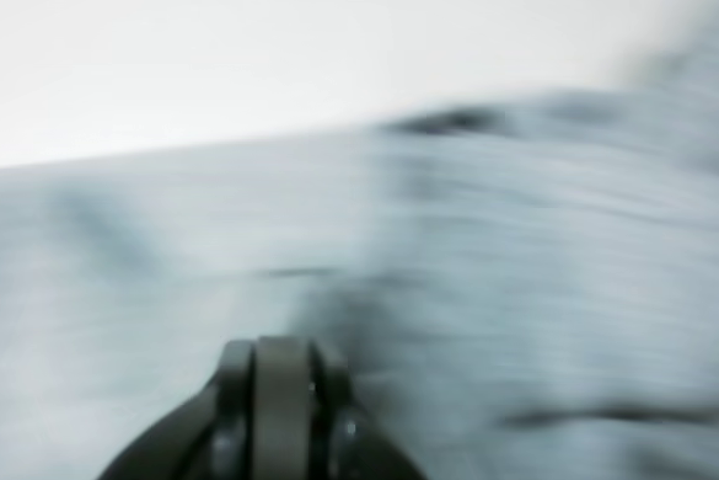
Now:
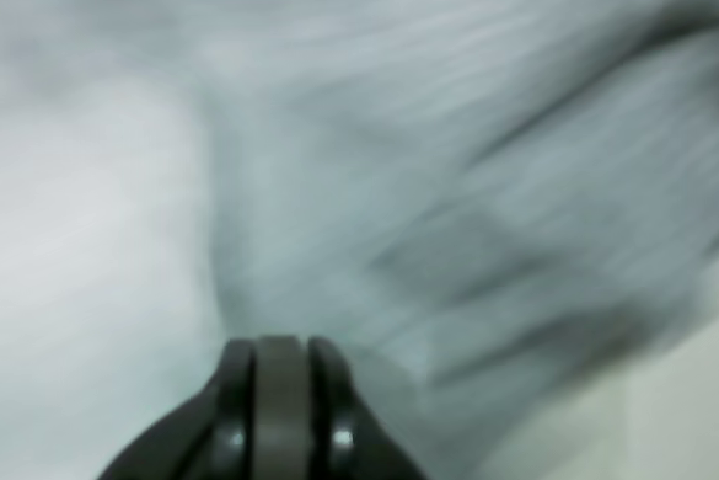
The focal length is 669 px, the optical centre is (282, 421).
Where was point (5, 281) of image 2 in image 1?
[195, 272]
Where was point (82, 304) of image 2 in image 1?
[243, 303]
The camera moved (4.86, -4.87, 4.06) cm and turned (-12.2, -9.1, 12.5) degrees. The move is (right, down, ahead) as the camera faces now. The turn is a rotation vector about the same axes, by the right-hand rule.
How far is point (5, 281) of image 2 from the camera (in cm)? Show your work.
Same point in image 1: (195, 272)
Lens distortion: small
Without the rotation = (195, 272) rotated by (12.2, 9.1, -12.5) degrees = (251, 129)
Parallax in x = 251 - 5 = 246 px
Pixels from centre = 251 - 282 = -31 px
Depth = (focal length * move right - pixels from centre * move ahead) / parallax = (669 * 4.86 - (-31) * 4.06) / 246 = (3251.34 - (-125.86)) / 246 = 3377.2 / 246 = 13.7 cm
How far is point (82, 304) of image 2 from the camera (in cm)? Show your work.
Same point in image 1: (243, 303)
Lens distortion: small
Without the rotation = (243, 303) rotated by (12.2, 9.1, -12.5) degrees = (307, 149)
Parallax in x = 307 - 82 = 225 px
Pixels from centre = 307 - 282 = 25 px
Depth = (focal length * move right - pixels from centre * move ahead) / parallax = (669 * 4.86 - 25 * 4.06) / 225 = (3251.34 - 101.5) / 225 = 3149.84 / 225 = 14.0 cm
